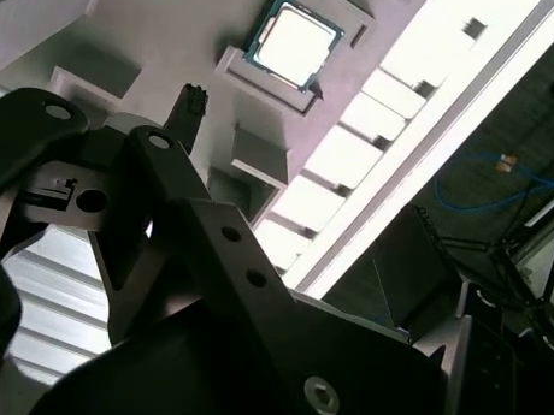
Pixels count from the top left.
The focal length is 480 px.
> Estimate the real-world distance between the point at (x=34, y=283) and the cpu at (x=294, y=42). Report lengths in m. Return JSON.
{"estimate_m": 0.262}
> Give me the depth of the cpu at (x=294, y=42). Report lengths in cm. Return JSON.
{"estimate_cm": 23.4}
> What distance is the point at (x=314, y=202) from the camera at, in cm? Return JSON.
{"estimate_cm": 31.5}
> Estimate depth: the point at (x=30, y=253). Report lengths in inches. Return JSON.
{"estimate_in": 13.2}
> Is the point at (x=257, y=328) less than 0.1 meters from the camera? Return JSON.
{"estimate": true}
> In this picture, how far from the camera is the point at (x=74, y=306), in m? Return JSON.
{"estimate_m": 0.366}
